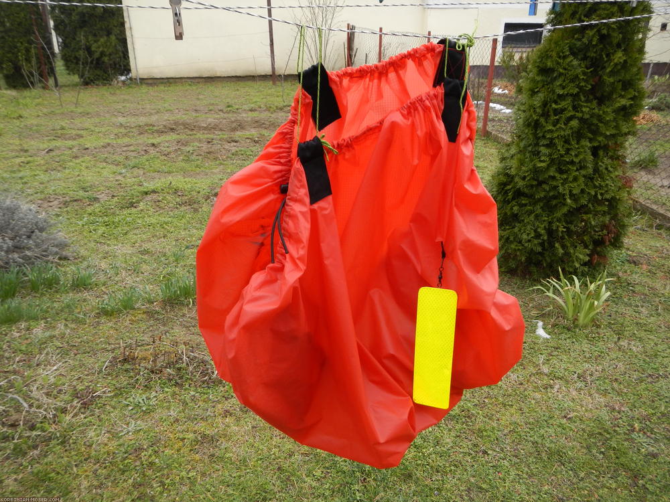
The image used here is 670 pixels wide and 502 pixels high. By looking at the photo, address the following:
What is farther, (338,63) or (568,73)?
(338,63)

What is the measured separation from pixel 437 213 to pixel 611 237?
101 inches

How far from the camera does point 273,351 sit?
1140 millimetres

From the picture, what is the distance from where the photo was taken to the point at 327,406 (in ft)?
4.30

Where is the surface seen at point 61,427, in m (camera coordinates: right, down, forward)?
(-1.22, 0.79, 2.22)

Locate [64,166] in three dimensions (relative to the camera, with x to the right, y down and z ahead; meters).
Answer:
(-3.29, -1.03, 6.07)

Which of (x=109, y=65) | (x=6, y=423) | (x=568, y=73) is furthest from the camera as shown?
(x=109, y=65)

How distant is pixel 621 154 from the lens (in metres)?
3.31

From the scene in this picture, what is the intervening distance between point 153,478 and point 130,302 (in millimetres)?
1269

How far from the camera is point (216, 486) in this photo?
6.60 feet

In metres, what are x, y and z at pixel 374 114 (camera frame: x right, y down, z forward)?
(0.12, -0.39, 1.44)

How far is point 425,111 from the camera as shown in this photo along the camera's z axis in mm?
1350

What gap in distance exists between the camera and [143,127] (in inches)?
320

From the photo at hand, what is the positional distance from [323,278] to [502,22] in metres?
14.7

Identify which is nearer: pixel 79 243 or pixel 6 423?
pixel 6 423

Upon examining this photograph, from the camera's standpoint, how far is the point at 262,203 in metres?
1.27

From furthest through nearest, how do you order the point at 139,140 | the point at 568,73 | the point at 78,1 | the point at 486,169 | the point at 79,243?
the point at 78,1 → the point at 139,140 → the point at 486,169 → the point at 79,243 → the point at 568,73

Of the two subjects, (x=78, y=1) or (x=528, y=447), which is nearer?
(x=528, y=447)

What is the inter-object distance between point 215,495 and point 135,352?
3.35 feet

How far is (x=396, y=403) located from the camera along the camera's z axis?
4.28 ft

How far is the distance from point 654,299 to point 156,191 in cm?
455

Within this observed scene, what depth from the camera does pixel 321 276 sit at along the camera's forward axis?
1.24m

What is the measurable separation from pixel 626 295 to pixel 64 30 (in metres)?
13.3
